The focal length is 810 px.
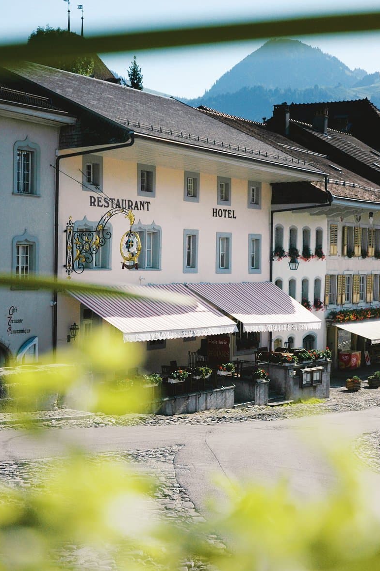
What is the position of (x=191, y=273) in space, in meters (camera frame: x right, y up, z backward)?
(0.05, 0.40, -26.07)

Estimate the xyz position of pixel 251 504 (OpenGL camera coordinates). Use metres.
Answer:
(0.06, -0.20, -0.76)

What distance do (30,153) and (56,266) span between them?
295cm

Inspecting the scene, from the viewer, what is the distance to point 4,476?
1.32 metres

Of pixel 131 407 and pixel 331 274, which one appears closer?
pixel 131 407

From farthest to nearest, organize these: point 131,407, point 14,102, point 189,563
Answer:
1. point 14,102
2. point 131,407
3. point 189,563

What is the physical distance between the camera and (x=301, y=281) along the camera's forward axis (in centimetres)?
3163

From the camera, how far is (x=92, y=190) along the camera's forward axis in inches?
869

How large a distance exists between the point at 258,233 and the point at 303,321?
3617 mm

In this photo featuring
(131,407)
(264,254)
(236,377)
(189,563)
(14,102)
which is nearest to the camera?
(189,563)

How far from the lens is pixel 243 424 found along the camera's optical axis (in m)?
19.2

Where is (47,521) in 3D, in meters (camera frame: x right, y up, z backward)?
(-0.15, -0.25, -0.86)

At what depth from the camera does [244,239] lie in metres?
28.3

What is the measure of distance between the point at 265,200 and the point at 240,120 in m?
8.12

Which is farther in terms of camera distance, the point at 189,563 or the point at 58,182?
the point at 58,182

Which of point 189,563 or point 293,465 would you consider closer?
point 189,563

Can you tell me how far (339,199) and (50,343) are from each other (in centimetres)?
1375

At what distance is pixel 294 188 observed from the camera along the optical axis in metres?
29.3

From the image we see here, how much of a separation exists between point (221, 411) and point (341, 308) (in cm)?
1332

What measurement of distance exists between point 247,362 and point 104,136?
939 centimetres

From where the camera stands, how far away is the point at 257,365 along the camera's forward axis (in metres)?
26.1

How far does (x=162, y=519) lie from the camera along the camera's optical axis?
2.62ft

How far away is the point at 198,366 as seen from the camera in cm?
2471
